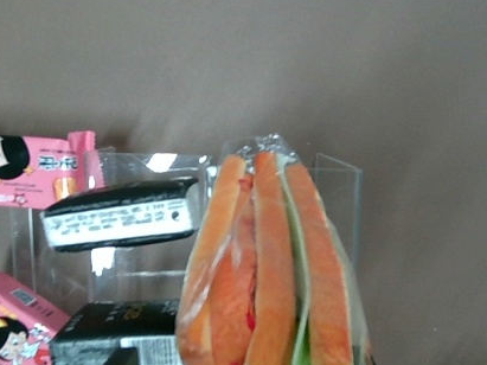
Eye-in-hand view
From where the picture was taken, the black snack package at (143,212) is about 230 mm away.
